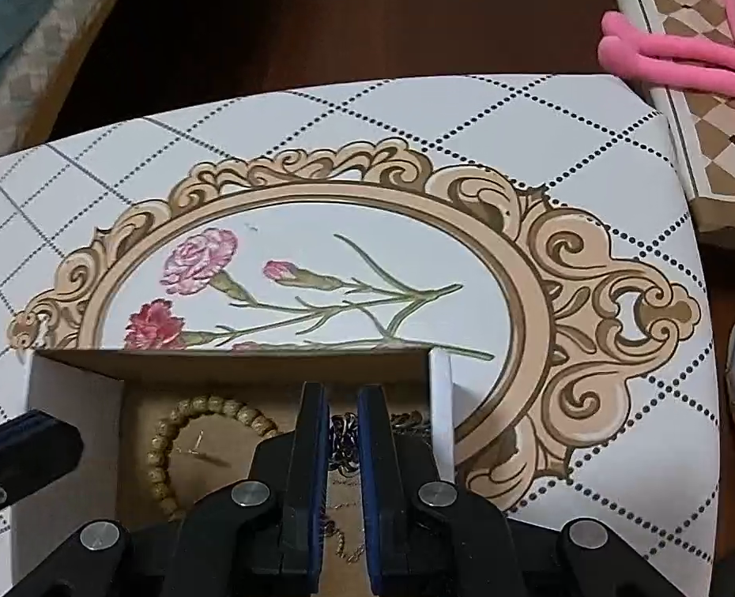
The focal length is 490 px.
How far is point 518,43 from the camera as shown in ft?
2.746

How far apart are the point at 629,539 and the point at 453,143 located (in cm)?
21.8

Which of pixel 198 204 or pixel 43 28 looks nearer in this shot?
pixel 198 204

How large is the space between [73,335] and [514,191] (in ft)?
0.891

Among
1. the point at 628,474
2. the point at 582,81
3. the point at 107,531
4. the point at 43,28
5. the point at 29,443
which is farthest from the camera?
the point at 43,28

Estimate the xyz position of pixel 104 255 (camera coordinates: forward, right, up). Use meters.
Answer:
(0.279, -0.168, 0.026)

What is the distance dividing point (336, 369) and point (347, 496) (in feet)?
0.219

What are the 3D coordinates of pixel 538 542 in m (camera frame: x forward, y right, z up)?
(0.068, 0.028, -0.039)

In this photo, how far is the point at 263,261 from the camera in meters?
0.253

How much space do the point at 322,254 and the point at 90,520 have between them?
0.186 metres

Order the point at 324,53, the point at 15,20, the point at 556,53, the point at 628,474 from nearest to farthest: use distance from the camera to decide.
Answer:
the point at 628,474 < the point at 15,20 < the point at 556,53 < the point at 324,53

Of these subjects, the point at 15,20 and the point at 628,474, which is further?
the point at 15,20

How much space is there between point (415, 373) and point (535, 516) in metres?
0.087

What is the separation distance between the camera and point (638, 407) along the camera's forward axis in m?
0.192

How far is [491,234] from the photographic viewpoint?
0.232 m

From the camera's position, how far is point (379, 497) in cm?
7.8

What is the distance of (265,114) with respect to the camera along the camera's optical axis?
0.287m

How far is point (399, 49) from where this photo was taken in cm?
88.3

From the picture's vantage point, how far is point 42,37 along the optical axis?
43.7 centimetres

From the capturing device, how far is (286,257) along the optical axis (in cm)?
25.1

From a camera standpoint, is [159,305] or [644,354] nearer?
[644,354]

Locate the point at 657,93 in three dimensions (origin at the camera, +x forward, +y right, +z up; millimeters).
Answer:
(500, 374, 254)

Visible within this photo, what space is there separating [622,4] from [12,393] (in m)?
0.862
